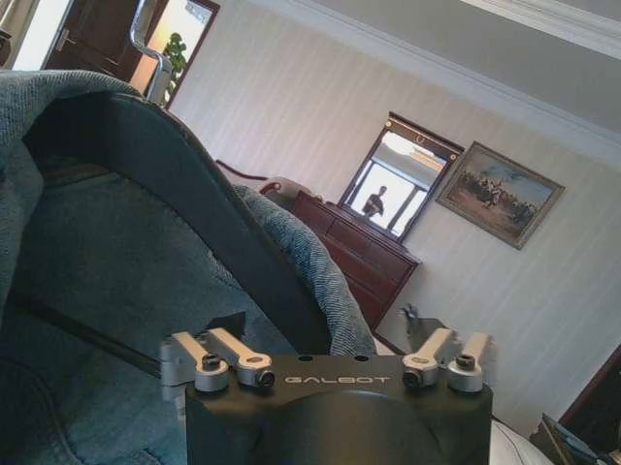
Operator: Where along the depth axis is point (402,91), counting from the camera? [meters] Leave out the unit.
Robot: 3.51
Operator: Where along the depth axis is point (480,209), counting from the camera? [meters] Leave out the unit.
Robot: 3.28
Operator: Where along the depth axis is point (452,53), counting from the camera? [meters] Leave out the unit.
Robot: 3.14
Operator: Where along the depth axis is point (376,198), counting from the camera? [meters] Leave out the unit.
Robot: 3.56
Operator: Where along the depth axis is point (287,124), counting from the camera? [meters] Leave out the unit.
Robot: 3.90
